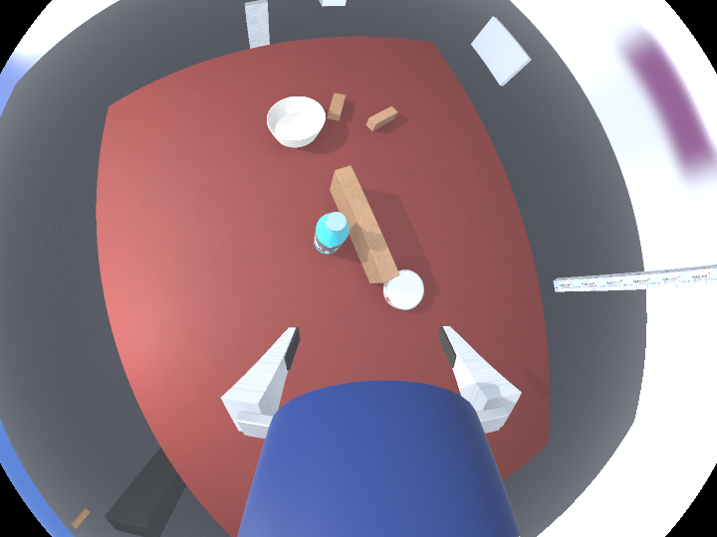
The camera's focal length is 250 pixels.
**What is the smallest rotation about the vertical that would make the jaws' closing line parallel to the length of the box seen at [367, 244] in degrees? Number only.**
67

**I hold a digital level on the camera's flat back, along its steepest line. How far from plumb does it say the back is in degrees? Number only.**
77

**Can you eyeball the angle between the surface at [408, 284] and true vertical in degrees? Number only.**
90

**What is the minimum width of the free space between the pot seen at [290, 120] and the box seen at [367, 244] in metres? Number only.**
0.116

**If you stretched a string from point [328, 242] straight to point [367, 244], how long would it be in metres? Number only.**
0.074

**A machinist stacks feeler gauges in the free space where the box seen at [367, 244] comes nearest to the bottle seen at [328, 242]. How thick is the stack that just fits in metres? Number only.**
0.021

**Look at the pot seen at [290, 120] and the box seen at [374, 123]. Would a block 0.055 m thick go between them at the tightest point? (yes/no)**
yes

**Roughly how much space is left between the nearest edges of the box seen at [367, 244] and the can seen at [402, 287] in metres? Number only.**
0.006

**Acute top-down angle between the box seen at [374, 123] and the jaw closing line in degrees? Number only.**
41

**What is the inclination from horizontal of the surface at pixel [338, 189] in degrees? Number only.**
89

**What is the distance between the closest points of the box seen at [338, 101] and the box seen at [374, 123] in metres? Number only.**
0.069

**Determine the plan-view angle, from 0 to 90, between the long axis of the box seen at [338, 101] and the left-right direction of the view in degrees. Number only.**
81

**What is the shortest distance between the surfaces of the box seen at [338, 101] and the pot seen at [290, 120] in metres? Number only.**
0.023

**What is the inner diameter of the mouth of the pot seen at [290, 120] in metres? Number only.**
0.130

